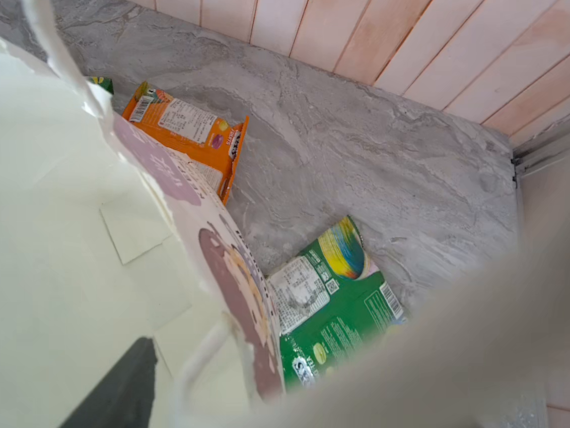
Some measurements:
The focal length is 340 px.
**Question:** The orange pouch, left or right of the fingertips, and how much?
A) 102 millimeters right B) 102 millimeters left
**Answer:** B) 102 millimeters left

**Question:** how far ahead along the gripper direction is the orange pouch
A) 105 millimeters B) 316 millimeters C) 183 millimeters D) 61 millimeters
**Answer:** B) 316 millimeters

